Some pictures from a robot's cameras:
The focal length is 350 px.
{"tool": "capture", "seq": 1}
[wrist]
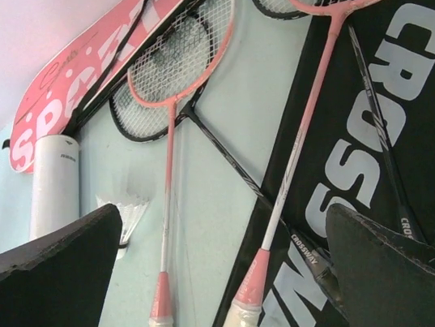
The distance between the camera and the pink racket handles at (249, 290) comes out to 280 millimeters.
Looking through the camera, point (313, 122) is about 319 millimeters away.
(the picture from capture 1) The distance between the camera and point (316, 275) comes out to 265 millimeters.
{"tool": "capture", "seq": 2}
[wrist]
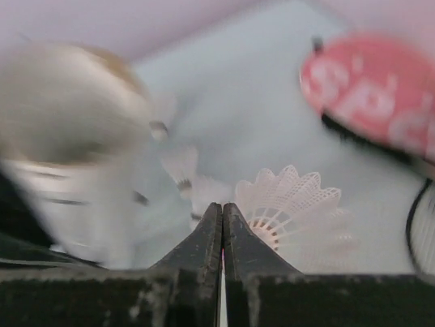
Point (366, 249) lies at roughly 475 millimeters from the camera.
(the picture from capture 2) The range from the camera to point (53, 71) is 162 millimeters.
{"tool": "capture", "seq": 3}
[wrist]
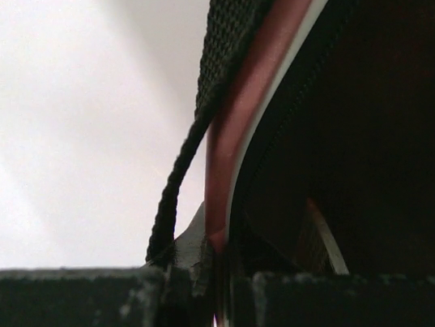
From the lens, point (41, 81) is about 421 millimeters away.
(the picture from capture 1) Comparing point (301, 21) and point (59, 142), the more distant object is point (59, 142).
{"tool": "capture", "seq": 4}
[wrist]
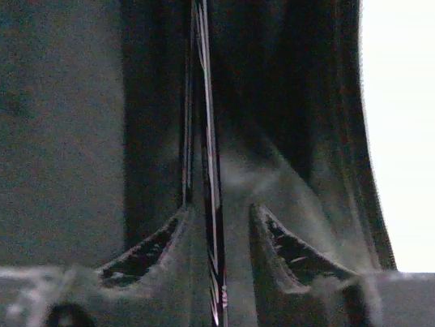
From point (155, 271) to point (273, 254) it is 30 millimeters.
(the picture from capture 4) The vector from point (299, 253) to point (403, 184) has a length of 167 millimeters.
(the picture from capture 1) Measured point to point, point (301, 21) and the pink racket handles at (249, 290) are 275 millimeters apart.
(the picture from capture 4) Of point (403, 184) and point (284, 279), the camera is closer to point (284, 279).
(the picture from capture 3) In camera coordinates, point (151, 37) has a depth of 376 millimeters.
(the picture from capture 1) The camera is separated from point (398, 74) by 285 millimeters.
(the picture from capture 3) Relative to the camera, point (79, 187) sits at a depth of 530 millimeters.
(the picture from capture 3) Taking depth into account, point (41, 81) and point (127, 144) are 127 millimeters apart.
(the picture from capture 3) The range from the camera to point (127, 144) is 471 millimeters.
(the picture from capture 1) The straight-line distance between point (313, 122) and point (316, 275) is 136 millimeters.
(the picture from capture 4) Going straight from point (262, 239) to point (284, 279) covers 31 millimeters.
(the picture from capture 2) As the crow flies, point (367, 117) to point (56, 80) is 528 millimeters.
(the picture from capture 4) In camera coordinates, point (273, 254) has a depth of 89 millimeters.
